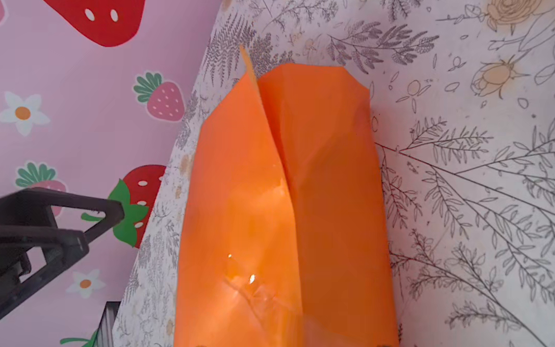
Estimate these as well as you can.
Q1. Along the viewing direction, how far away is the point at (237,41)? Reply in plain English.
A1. 462 millimeters from the camera.

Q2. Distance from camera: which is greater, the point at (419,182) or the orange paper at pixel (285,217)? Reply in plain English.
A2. The point at (419,182) is further away.

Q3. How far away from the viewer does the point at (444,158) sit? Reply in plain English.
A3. Its depth is about 192 millimeters.

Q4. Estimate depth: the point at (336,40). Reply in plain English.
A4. 292 millimeters.

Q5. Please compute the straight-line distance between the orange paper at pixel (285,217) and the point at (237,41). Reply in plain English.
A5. Looks like 348 millimeters.

